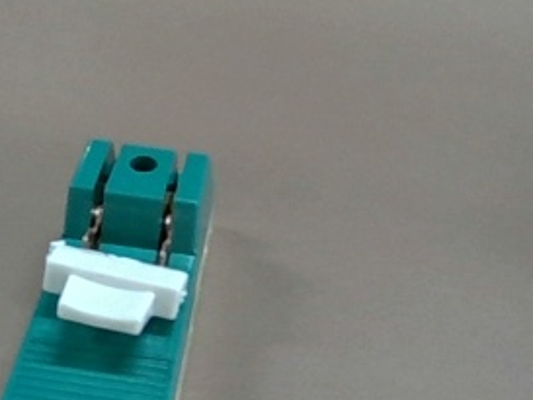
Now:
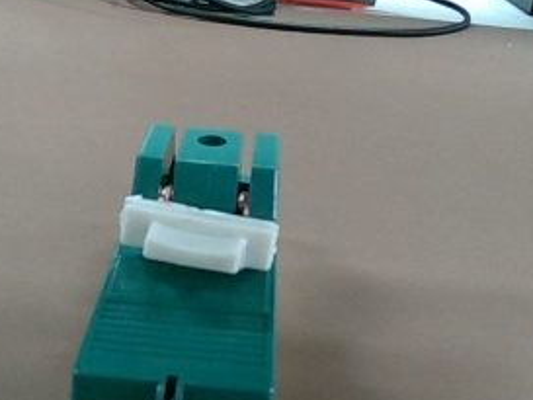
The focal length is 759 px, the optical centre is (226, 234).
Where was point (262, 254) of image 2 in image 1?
[169, 306]
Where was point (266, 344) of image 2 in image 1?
[163, 394]
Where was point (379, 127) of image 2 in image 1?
[343, 81]
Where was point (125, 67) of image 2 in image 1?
out of view
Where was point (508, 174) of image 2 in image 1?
[458, 147]
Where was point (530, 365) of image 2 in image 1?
[420, 380]
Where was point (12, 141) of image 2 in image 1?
out of view
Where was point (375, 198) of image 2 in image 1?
[320, 176]
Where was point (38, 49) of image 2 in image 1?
out of view
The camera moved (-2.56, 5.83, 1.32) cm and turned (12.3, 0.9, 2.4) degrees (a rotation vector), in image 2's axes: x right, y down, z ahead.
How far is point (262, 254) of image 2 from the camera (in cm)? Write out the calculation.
Same point in image 1: (169, 306)
Lens distortion: small
With the camera's turn undone = (169, 306) rotated by (-12.3, -0.9, -2.4) degrees = (161, 479)
Parallax in y = 479 - 254 = 225 px
Pixels from centre = 479 - 234 = 245 px
Depth = (focal length · move down - pixels from centre · move ahead) / parallax = (759 · 5.83 - 245 · 1.32) / 225 = (4424.97 - 323.4) / 225 = 4101.57 / 225 = 18.2 cm
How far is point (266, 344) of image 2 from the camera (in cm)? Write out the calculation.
Same point in image 1: (163, 394)
Lens distortion: small
With the camera's turn undone = (163, 394) rotated by (-12.3, -0.9, -2.4) degrees = (157, 579)
Parallax in y = 579 - 344 = 235 px
Pixels from centre = 579 - 234 = 345 px
Depth = (focal length · move down - pixels from centre · move ahead) / parallax = (759 · 5.83 - 345 · 1.32) / 235 = (4424.97 - 455.4) / 235 = 3969.57 / 235 = 16.9 cm
